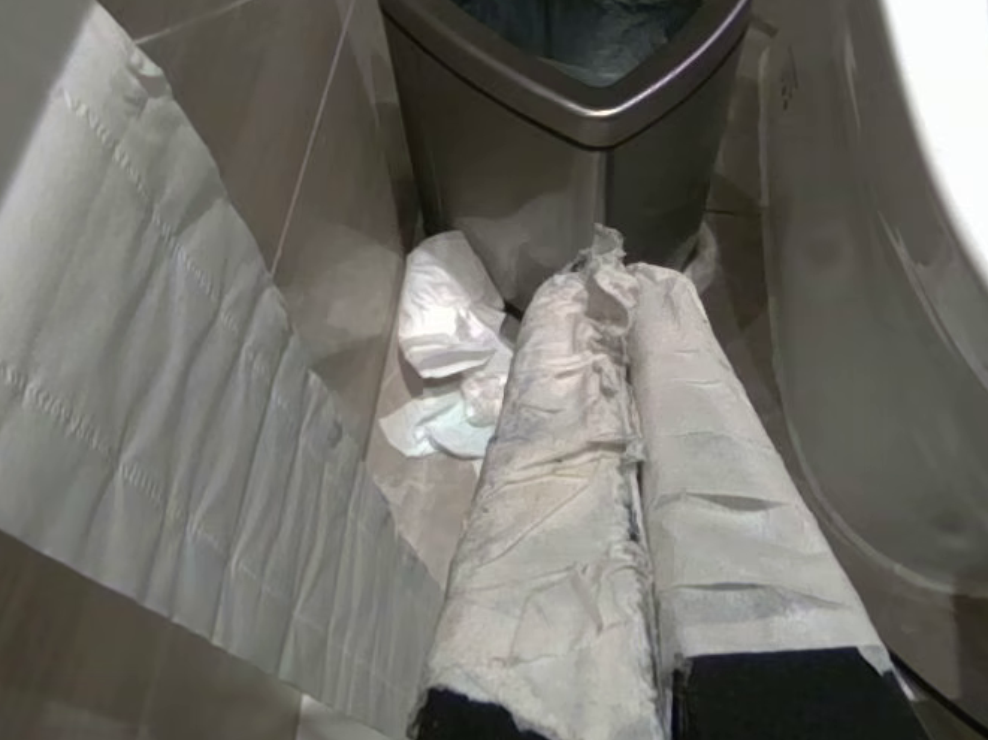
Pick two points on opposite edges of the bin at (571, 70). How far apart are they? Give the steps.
Real size ≈ 24.1 cm
Edges: (400, 106), (741, 36)
Size in pixels = √((741 − 400)² + (106 − 36)²) = 348 px
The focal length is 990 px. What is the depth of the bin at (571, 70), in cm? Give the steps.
Distance = focal length × real size ÷ size in pixels = 990 × 24.1 ÷ 348 = 68.6 cm
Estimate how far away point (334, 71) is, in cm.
62.3
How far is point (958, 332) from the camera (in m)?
0.425
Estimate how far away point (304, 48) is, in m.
0.565
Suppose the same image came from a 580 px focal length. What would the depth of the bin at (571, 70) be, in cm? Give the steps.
Distance = focal length × real size ÷ size in pixels = 580 × 24.1 ÷ 348 = 40.2 cm
